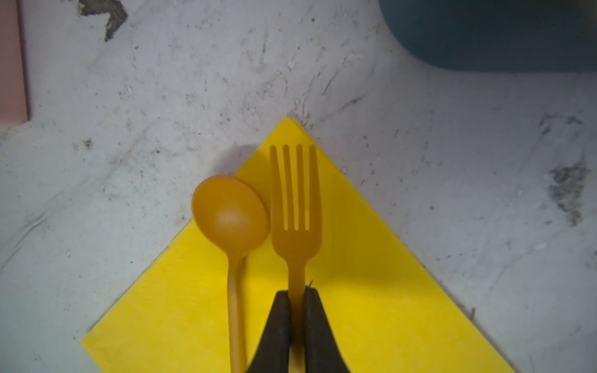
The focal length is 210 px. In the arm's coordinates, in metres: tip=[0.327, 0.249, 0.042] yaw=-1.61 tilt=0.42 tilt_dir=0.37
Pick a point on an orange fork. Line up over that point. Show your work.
Orange fork: at (297, 244)
Where the gripper would land: (299, 274)
Offset right in the picture: about 0.004 m
Offset up in the picture: about 0.026 m
Picture right, in the arm's axes = (cos(yaw), sin(yaw)) = (cos(-1.61), sin(-1.61)) = (-0.039, -0.999)
Picture up, in the arm's axes = (-sin(yaw), cos(yaw)) = (0.999, -0.039)
Move = offset right * picture right + offset up * picture up = 0.004 * (-0.039, -0.999) + 0.026 * (0.999, -0.039) = (0.026, -0.005) m
Target = tip + move = (0.327, 0.249) + (0.026, -0.005) = (0.353, 0.244) m
Distance to move = sqrt(0.026^2 + (-0.005)^2) = 0.026 m
Lined up already (within 0.02 m)? 0.026 >= 0.02, so no
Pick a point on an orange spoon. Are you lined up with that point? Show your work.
Orange spoon: at (231, 213)
Where the gripper would land: (299, 274)
Offset right in the picture: about -0.031 m
Offset up in the picture: about 0.035 m
Picture right, in the arm's axes = (cos(yaw), sin(yaw)) = (cos(-1.61), sin(-1.61)) = (-0.039, -0.999)
Picture up, in the arm's axes = (-sin(yaw), cos(yaw)) = (0.999, -0.039)
Move = offset right * picture right + offset up * picture up = -0.031 * (-0.039, -0.999) + 0.035 * (0.999, -0.039) = (0.036, 0.030) m
Target = tip + move = (0.327, 0.249) + (0.036, 0.030) = (0.363, 0.279) m
Distance to move = sqrt(0.036^2 + 0.030^2) = 0.047 m
Lined up (within 0.02 m)? 0.047 >= 0.02, so no
